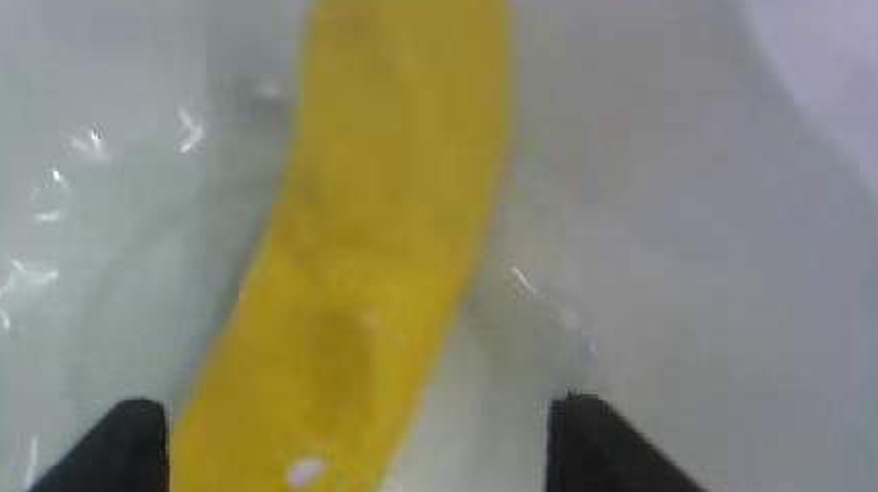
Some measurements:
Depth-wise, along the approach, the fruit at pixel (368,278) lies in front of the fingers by fifty-eight millimetres.
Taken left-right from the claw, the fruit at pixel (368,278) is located three millimetres to the right.
